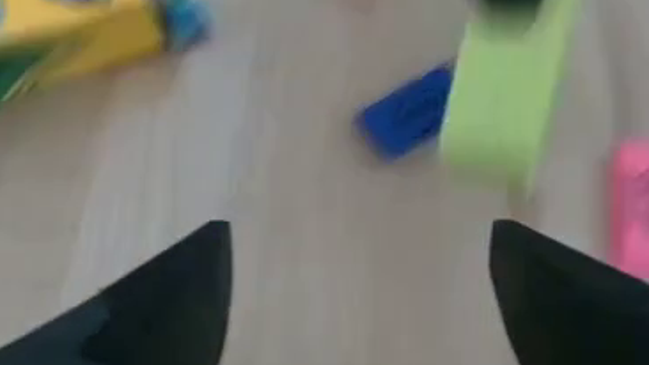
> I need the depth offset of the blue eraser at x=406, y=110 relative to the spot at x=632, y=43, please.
-1.4 inches
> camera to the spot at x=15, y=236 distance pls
6.9 inches
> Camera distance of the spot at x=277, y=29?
8.6 inches
